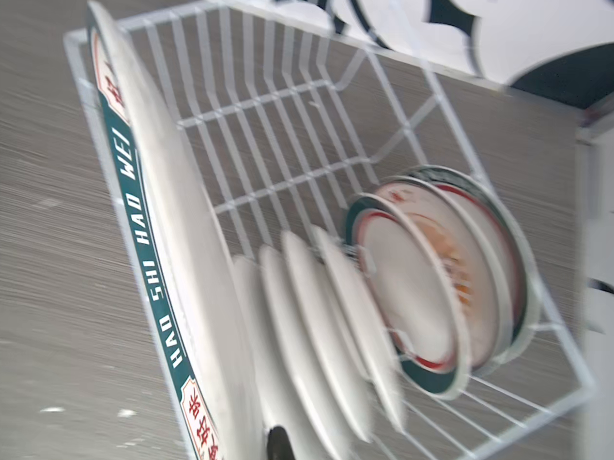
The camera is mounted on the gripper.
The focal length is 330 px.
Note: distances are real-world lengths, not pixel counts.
point-to-point distance the point at x=7, y=172–the point at x=382, y=365 ... 17.9in.
camera-to-point at x=478, y=127 distance ... 20.2in.
distance camera to the point at x=219, y=61 ... 17.8in.
